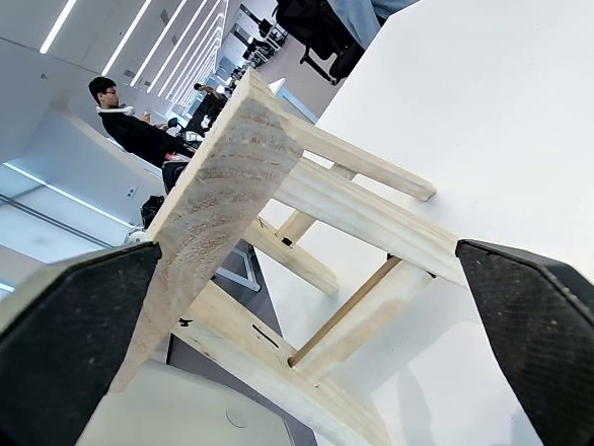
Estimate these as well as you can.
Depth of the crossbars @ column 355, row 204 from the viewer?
0.149 metres.
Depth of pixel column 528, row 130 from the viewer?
0.290 metres.
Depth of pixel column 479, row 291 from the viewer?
0.086 metres.
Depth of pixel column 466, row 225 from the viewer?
0.288 metres.
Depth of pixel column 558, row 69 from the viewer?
0.297 metres.
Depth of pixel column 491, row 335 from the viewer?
0.081 metres.
